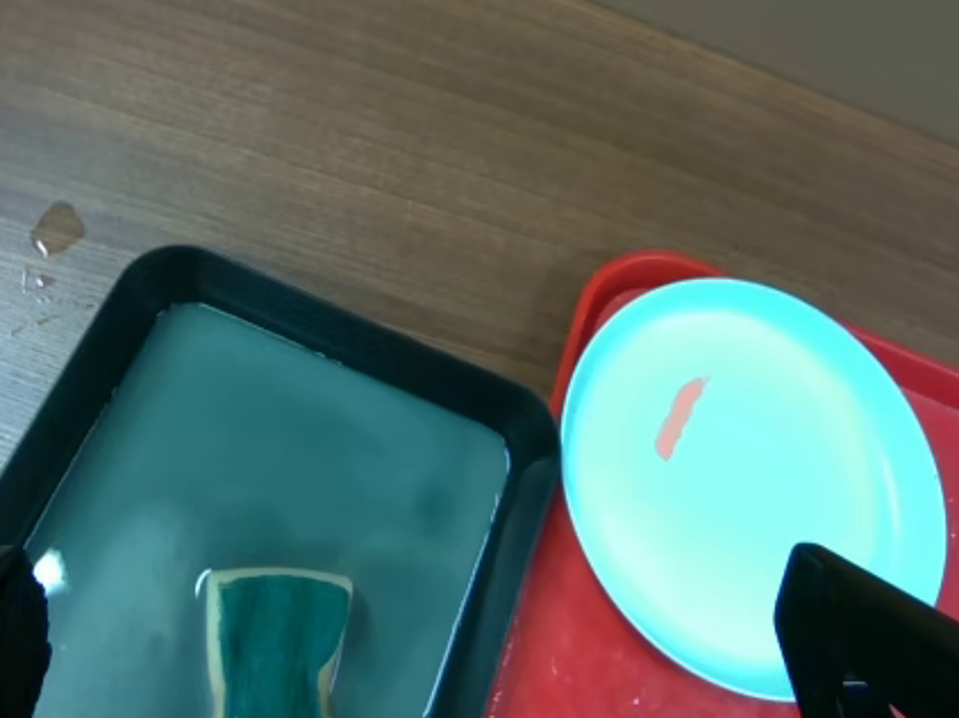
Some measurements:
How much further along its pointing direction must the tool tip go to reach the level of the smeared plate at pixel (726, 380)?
It's 24.0 cm.
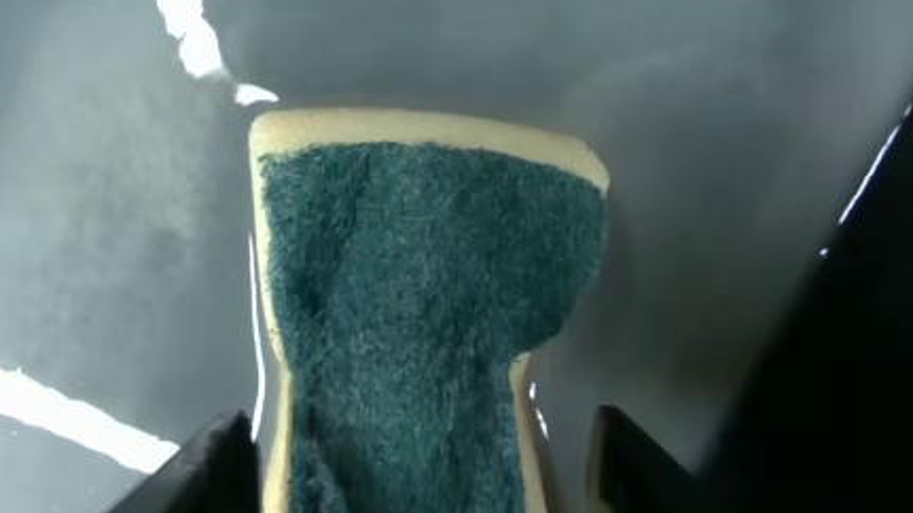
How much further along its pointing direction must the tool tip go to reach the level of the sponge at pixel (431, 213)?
It's 1.2 cm.
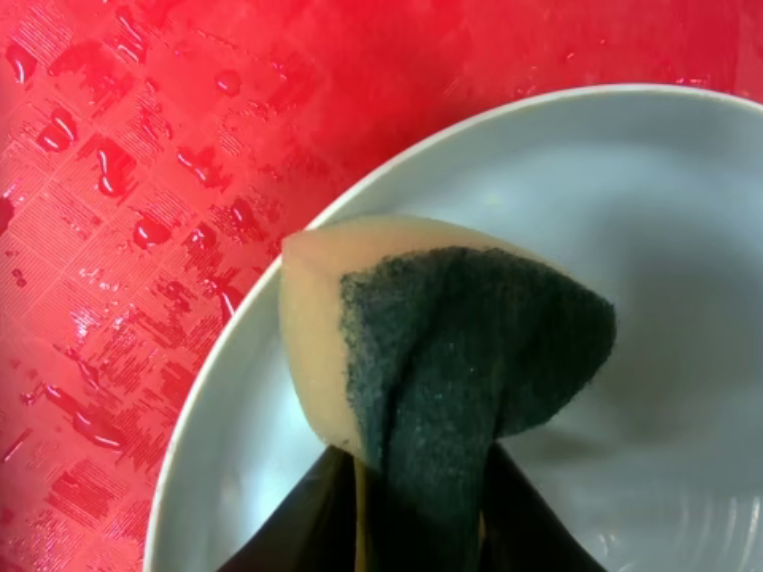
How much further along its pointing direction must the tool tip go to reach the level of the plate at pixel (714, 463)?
It's 2.5 cm.
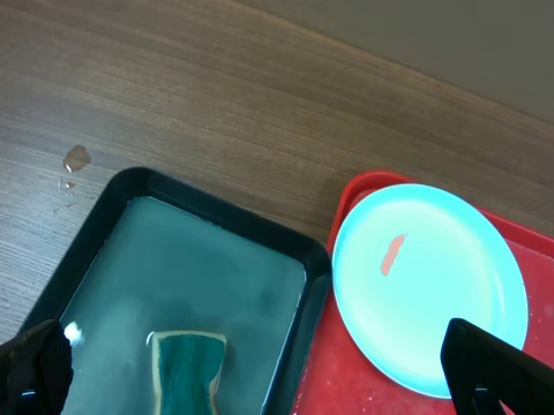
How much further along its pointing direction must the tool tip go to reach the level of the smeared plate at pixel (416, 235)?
It's 24.0 cm.
